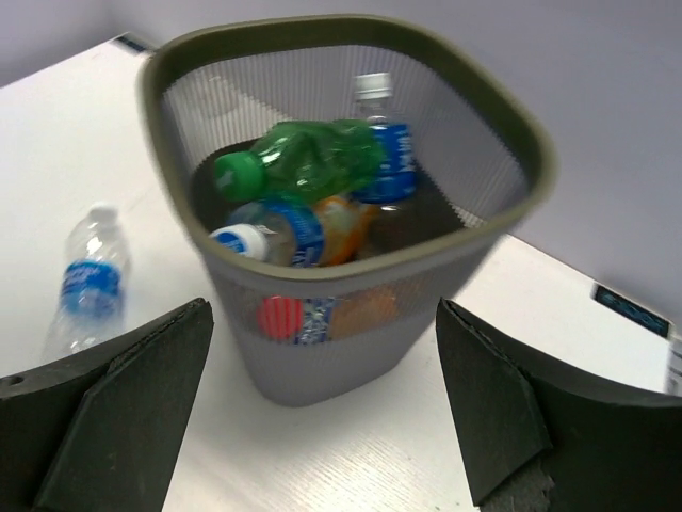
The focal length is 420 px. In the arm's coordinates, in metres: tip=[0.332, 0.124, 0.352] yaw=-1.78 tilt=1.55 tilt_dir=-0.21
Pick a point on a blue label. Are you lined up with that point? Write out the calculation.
Blue label: pixel (91, 287)
Going straight down, the gripper lands at: (295, 486)
Offset right in the picture ≈ -0.238 m
Offset up in the picture ≈ 0.175 m
Picture right, in the arm's axes = (cos(yaw), sin(yaw)) = (cos(-1.78), sin(-1.78)) = (-0.208, -0.978)
Picture up, in the arm's axes = (-sin(yaw), cos(yaw)) = (0.978, -0.208)
Move = offset right × picture right + offset up × picture up = -0.238 × (-0.208, -0.978) + 0.175 × (0.978, -0.208) = (0.221, 0.196) m
Target = tip + move = (0.332, 0.124) + (0.221, 0.196) = (0.553, 0.320) m
Distance to move = √(0.221² + 0.196²) = 0.295 m
Lined up (within 0.02 m)? 0.295 ≥ 0.02, so no
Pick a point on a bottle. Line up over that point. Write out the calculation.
Bottle: pixel (88, 319)
Going straight down, the gripper lands at: (295, 486)
Offset right in the picture ≈ -0.238 m
Offset up in the picture ≈ 0.148 m
Picture right, in the arm's axes = (cos(yaw), sin(yaw)) = (cos(-1.78), sin(-1.78)) = (-0.208, -0.978)
Picture up, in the arm's axes = (-sin(yaw), cos(yaw)) = (0.978, -0.208)
Move = offset right × picture right + offset up × picture up = -0.238 × (-0.208, -0.978) + 0.148 × (0.978, -0.208) = (0.194, 0.202) m
Target = tip + move = (0.332, 0.124) + (0.194, 0.202) = (0.526, 0.326) m
Distance to move = √(0.194² + 0.202²) = 0.280 m
Lined up before moving (within 0.02 m)? 0.280 ≥ 0.02, so no
